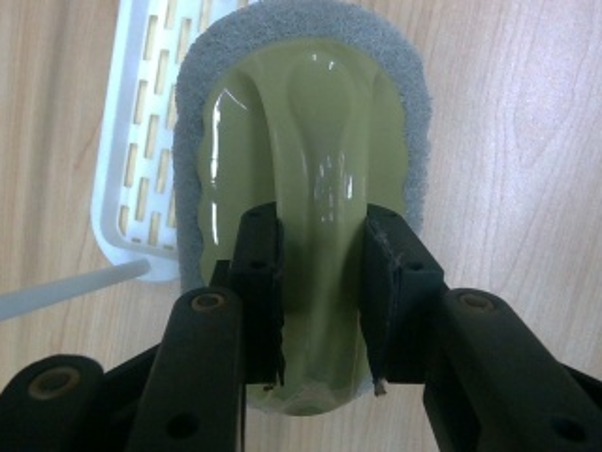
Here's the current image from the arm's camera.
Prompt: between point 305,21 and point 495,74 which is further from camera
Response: point 495,74

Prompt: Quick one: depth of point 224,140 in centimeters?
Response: 11.2

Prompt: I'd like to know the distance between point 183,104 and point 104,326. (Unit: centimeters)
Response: 15.9

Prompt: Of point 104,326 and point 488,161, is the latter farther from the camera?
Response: no

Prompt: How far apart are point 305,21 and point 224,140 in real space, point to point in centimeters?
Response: 4.0

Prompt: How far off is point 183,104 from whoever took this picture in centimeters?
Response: 12.4

